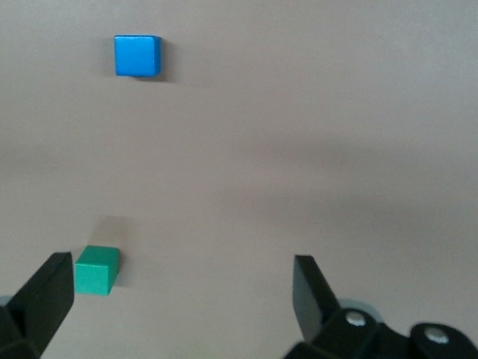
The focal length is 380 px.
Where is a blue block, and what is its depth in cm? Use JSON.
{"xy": [137, 52], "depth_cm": 47.0}
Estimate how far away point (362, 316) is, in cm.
10.3
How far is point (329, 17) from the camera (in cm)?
49.4
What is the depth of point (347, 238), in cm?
55.9
